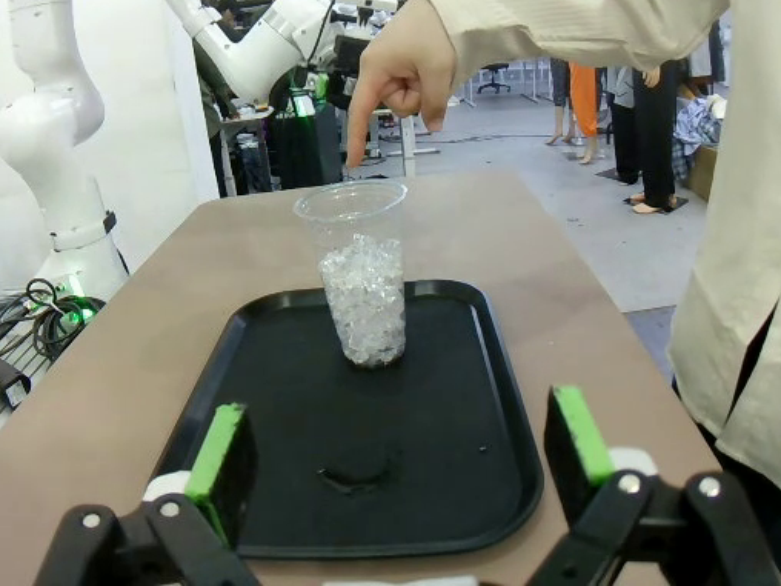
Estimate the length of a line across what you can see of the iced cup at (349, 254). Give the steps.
Real size ≈ 15.1 cm
Opposite edges: (348, 357), (350, 183)
Apparent size = √((350 − 348)² + (357 − 183)²) = 174 px
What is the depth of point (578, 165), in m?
3.988
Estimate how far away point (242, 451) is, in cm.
12.5
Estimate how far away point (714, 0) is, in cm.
39.8
